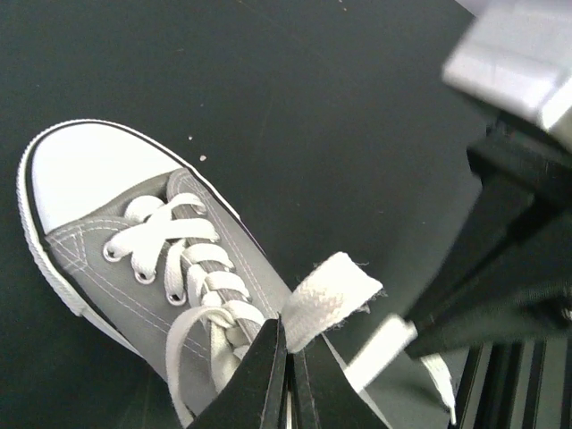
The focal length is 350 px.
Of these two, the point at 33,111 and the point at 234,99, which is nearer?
the point at 33,111

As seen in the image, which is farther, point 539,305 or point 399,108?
point 399,108

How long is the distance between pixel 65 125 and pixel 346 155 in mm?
195

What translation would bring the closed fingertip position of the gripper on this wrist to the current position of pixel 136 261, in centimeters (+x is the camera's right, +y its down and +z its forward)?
(-6.0, -1.6, 4.3)

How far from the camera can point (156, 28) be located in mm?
274

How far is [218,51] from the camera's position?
287 mm

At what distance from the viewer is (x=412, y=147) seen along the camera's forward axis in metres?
0.322

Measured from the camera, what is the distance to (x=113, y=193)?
0.156 m

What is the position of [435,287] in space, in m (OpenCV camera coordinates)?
(0.059, 0.028, 0.140)

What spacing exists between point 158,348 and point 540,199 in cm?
15.5

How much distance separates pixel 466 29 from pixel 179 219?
524 mm

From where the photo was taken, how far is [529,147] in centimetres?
13.6

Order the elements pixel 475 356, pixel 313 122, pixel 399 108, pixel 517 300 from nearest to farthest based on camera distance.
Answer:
1. pixel 517 300
2. pixel 475 356
3. pixel 313 122
4. pixel 399 108

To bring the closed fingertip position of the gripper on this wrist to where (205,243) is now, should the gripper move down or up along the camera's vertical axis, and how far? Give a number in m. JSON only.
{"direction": "up", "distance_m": 0.022}

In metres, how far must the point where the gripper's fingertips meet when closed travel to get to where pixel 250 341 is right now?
0.032

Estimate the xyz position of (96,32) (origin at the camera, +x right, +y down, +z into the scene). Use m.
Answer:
(-0.138, -0.134, 0.251)

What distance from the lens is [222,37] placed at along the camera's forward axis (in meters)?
0.296

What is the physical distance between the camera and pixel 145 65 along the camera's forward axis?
0.253 metres

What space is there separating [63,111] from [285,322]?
209 mm

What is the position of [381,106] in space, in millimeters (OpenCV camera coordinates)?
(89, -105, 332)

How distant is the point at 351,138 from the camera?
0.973 feet

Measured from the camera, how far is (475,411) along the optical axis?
0.744 feet

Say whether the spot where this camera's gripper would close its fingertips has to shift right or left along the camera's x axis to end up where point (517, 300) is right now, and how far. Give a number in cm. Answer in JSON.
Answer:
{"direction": "right", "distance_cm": 7.9}

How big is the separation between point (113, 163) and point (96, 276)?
2.15 inches

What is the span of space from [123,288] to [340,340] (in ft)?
0.424

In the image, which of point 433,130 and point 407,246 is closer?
point 407,246

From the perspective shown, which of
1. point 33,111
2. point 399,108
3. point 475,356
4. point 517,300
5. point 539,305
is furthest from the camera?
point 399,108
